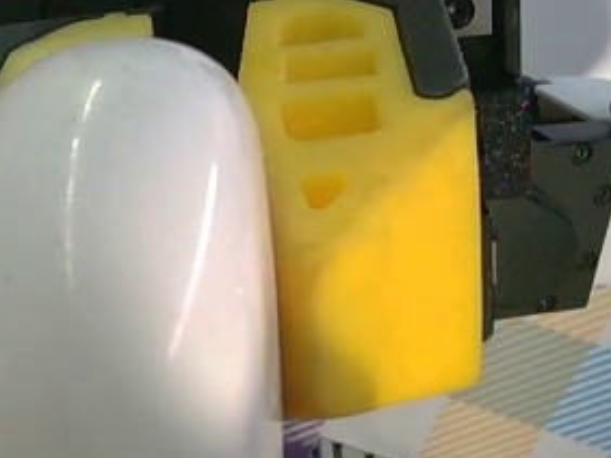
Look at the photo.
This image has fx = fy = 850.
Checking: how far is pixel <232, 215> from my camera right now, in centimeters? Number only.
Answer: 6.0
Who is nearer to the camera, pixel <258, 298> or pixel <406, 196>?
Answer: pixel <258, 298>
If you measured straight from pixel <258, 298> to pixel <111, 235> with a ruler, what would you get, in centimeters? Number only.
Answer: 1.2
